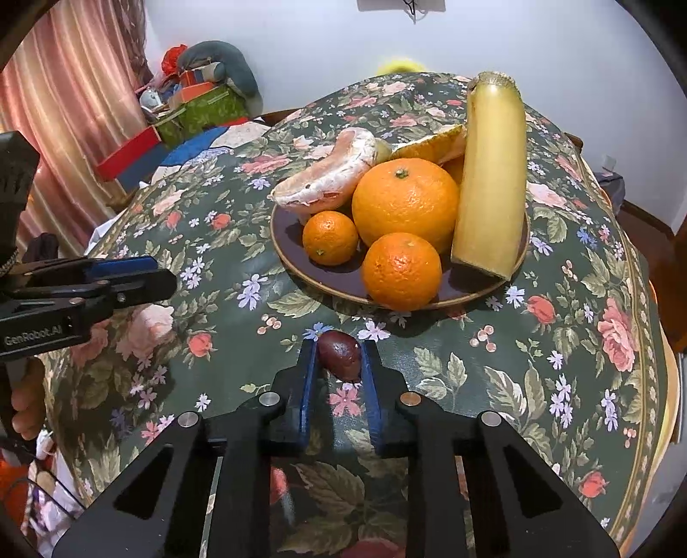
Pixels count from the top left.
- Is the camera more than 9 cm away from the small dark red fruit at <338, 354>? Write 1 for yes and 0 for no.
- 1
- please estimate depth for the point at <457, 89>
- 38.0 cm
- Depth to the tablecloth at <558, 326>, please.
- 12.0 cm
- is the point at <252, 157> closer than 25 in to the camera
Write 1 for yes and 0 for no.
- 1
